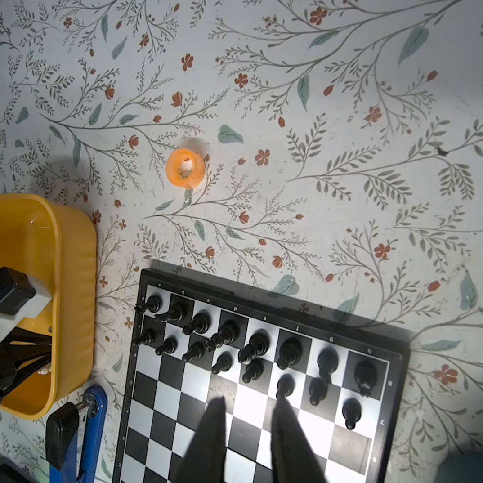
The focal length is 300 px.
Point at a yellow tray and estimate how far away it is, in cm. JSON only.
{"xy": [32, 235], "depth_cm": 43.9}
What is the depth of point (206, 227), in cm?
33.4
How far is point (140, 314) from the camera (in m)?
0.348
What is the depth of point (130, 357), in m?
0.357
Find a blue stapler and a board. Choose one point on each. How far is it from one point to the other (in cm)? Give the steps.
Blue stapler: pixel (71, 479), depth ≈ 37.1 cm
Board: pixel (170, 387), depth ≈ 33.3 cm
Offset across the image ≈ 18.0 cm
Depth offset = 37.1 − 33.3 = 3.8 cm
Distance = √(offset across the image² + depth offset²) = √(18.0² + 3.8²) = 18.4 cm
